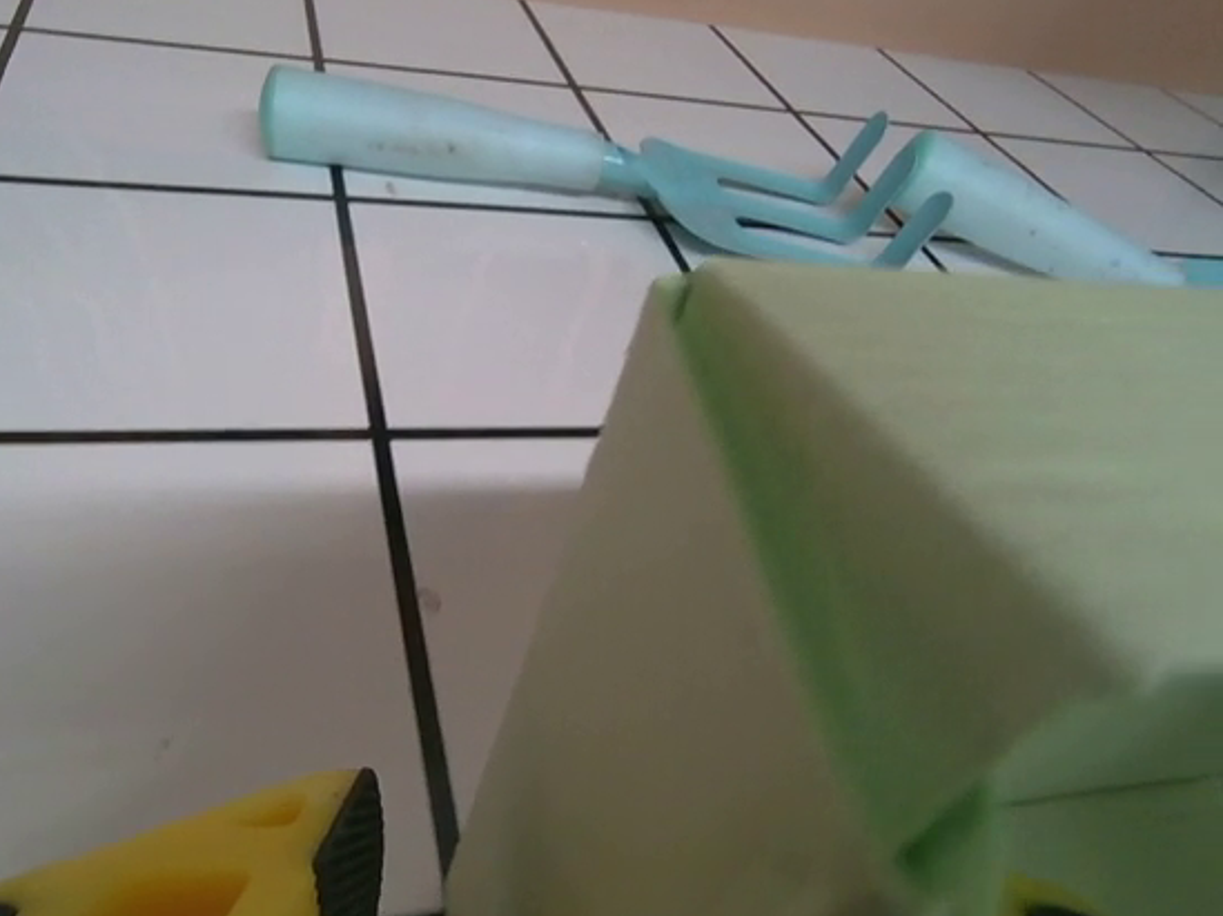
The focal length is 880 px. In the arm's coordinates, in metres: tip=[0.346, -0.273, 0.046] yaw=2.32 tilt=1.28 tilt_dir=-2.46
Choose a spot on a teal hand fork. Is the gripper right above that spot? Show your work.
Teal hand fork: pixel (324, 119)
Going straight down, the gripper lands at: (519, 811)
Offset right in the picture ≈ -0.052 m
Offset up in the picture ≈ 0.211 m
Picture right, in the arm's axes = (cos(yaw), sin(yaw)) = (cos(2.32), sin(2.32)) = (-0.681, 0.732)
Picture up, in the arm's axes = (-sin(yaw), cos(yaw)) = (-0.732, -0.681)
Move = offset right * picture right + offset up * picture up = -0.052 * (-0.681, 0.732) + 0.211 * (-0.732, -0.681) = (-0.119, -0.182) m
Goal = tip + move = (0.346, -0.273) + (-0.119, -0.182) = (0.227, -0.455) m
Length of the move = sqrt((-0.119)^2 + (-0.182)^2) = 0.217 m
Lined up (within 0.02 m)? 0.217 >= 0.02, so no
